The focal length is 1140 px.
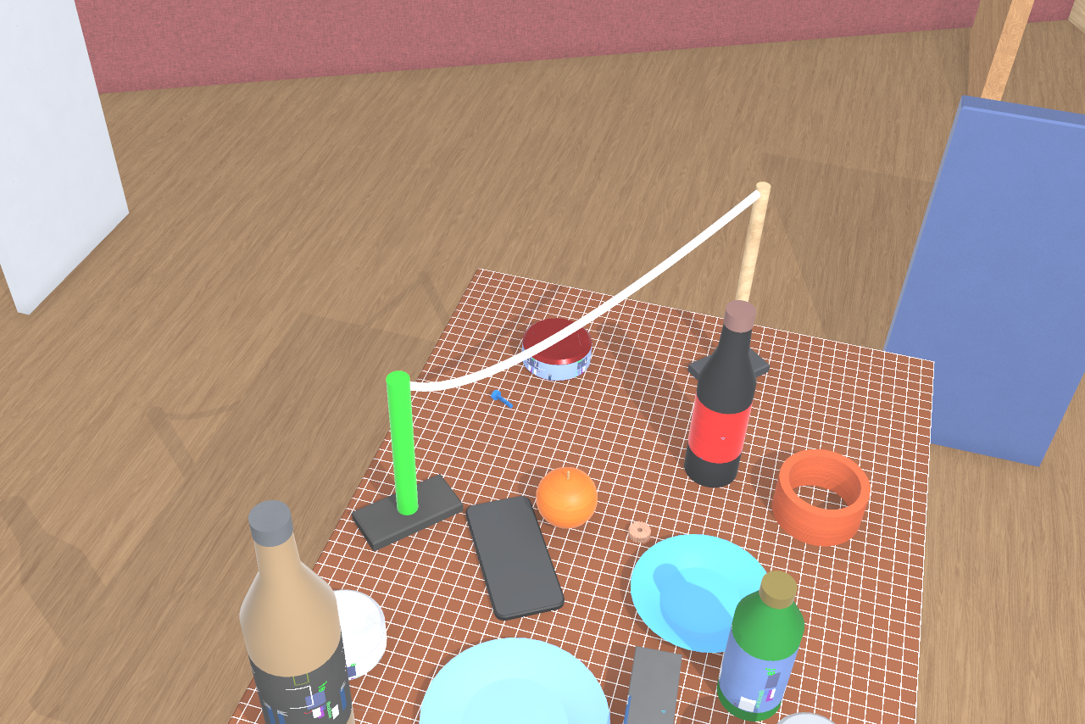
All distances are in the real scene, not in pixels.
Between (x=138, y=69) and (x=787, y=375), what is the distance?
284.8 cm

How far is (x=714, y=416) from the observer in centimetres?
119.1

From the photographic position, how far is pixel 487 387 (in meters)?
1.37

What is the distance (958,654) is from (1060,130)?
3.234 ft

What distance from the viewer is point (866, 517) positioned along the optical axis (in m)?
1.24

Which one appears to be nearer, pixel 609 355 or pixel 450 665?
pixel 450 665

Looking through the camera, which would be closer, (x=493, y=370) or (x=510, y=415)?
(x=493, y=370)

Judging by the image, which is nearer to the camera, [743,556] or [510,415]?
[743,556]

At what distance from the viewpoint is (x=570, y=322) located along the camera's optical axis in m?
1.41

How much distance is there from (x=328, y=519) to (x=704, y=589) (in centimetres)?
135.7

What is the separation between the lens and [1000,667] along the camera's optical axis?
7.049 ft

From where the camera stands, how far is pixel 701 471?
4.103 ft

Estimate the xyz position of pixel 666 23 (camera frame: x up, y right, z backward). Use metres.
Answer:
(1.150, 0.422, -3.873)

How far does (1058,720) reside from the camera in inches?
81.50

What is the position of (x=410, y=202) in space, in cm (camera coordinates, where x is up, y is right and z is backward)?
(45.1, -37.2, -322.0)

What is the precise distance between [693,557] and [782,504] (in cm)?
11.4

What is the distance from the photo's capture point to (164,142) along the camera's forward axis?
3.41 metres
